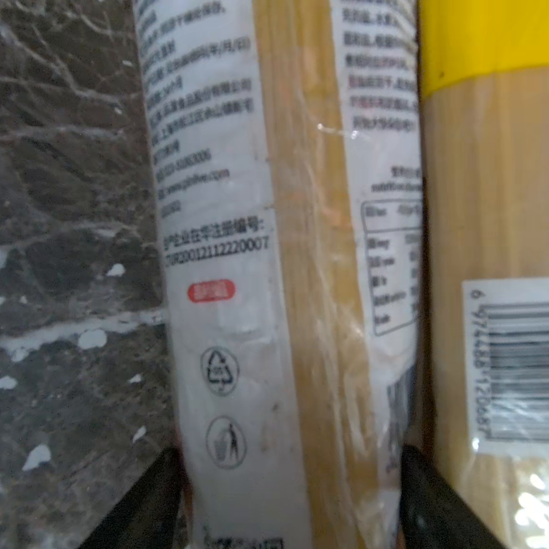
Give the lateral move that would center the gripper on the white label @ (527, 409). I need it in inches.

2.2in to the right

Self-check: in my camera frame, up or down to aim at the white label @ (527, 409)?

up

